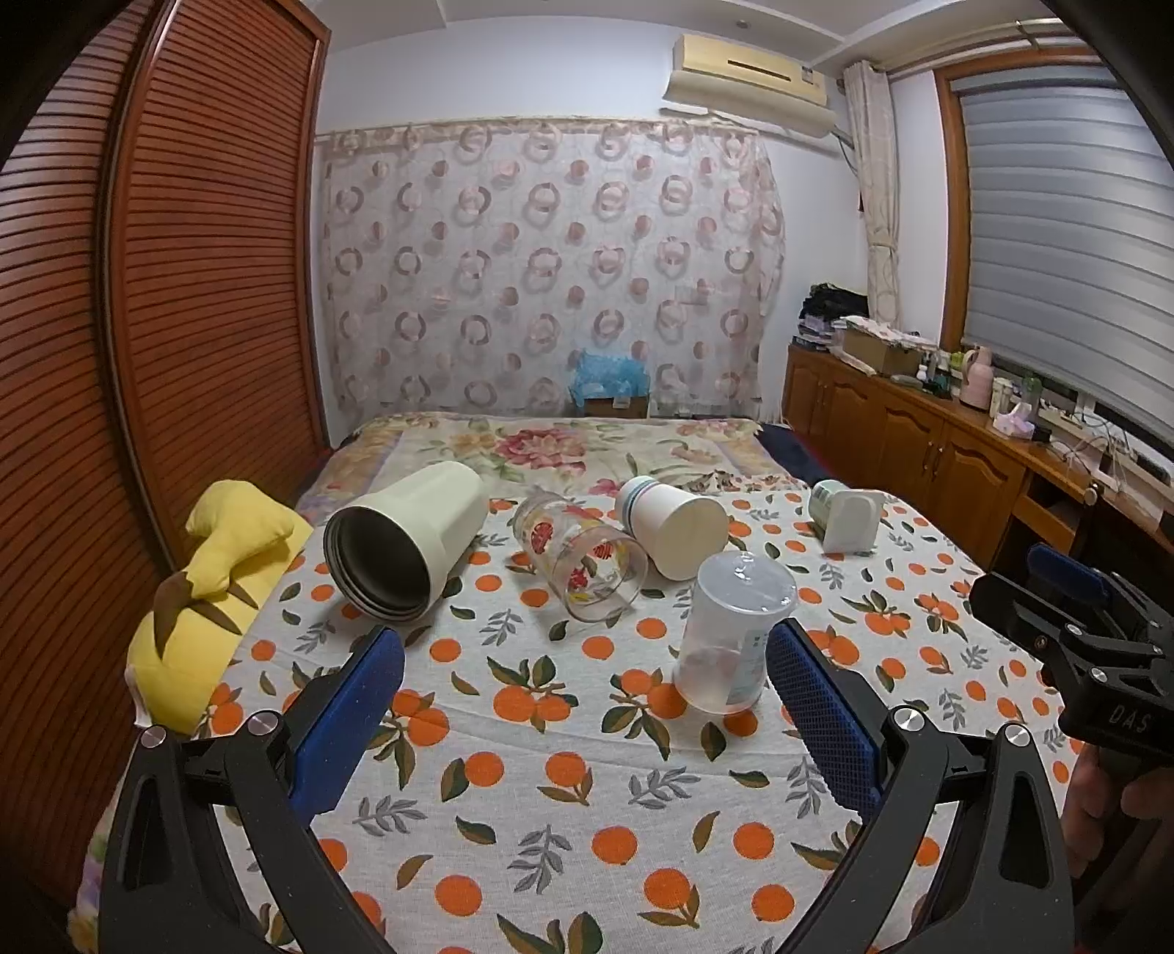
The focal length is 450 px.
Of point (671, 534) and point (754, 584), point (754, 584) is higher.
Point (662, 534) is 45 mm above the table.
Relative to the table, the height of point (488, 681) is 0 mm.
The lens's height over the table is 218 mm.
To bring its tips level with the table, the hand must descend 127 mm.
